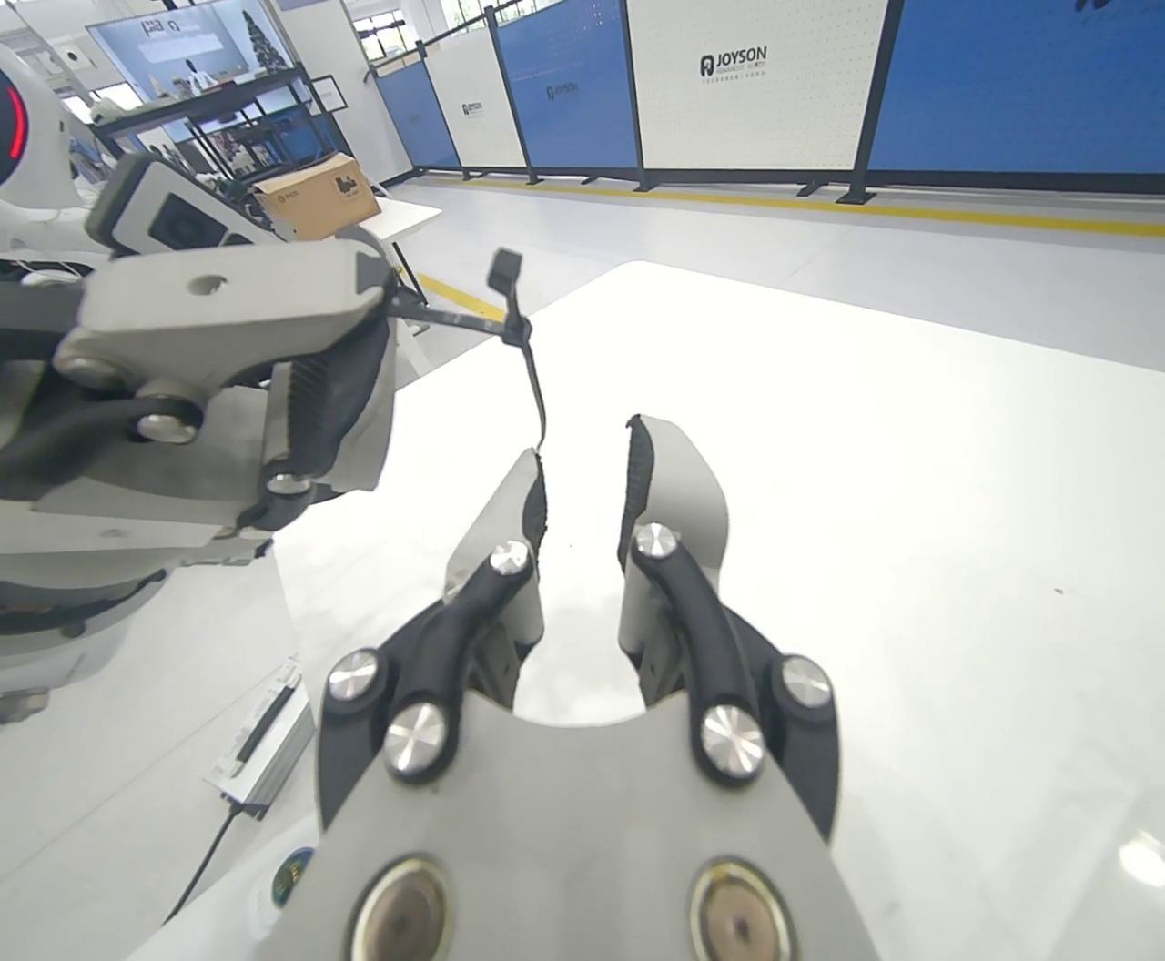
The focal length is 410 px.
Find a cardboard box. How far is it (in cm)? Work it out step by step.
Position in the image: (313, 201)
Endpoints: (272, 217), (366, 182)
Span in the image = √((366 - 272)² + (217 - 182)²) = 100 px
Real span ≈ 32.0 cm
Depth = focal length × real span / span in the image = 410 × 32.0 / 100 = 131.2 cm
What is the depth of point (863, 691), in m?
0.212
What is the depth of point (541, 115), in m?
3.040
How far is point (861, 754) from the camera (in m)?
0.196
